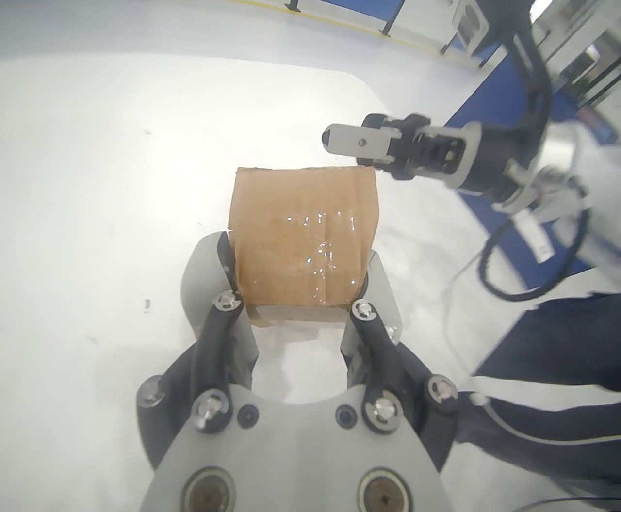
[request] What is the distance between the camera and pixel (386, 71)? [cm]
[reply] About 237.6 cm
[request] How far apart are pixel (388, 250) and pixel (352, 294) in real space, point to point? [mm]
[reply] About 227 mm
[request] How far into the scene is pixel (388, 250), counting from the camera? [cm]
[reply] About 30.9 cm
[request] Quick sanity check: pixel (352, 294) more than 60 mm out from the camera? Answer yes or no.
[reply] Yes
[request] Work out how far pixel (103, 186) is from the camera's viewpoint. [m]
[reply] About 0.220 m
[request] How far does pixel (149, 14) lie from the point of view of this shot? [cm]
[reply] About 152.2 cm
